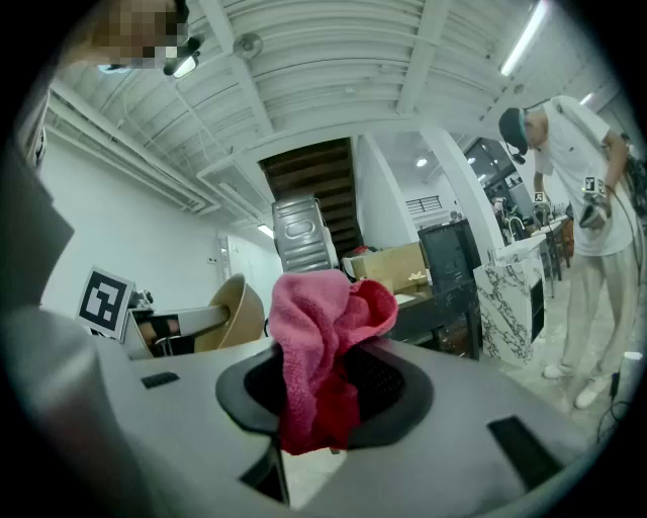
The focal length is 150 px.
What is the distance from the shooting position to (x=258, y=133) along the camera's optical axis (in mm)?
1454

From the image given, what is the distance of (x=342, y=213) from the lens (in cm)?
257.4

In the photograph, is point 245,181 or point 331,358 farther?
point 245,181

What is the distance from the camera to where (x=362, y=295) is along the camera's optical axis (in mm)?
107

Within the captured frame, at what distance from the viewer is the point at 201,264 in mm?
1955

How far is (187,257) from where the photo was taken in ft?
5.598

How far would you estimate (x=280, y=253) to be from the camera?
4.768ft

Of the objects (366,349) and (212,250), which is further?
(212,250)

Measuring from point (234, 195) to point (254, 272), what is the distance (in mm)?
1837

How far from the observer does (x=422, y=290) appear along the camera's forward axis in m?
0.839

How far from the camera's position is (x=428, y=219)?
3330 millimetres

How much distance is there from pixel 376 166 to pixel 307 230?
1.112 meters

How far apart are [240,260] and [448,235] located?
3.436 meters

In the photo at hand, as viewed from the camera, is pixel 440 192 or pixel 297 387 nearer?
pixel 297 387

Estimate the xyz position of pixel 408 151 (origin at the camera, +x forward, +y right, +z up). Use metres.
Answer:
(2.519, 1.723, 2.130)

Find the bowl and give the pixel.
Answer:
(235, 314)

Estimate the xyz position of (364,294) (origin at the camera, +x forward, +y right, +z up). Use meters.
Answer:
(0.107, 0.029, -0.028)

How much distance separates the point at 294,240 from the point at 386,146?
254.4 cm
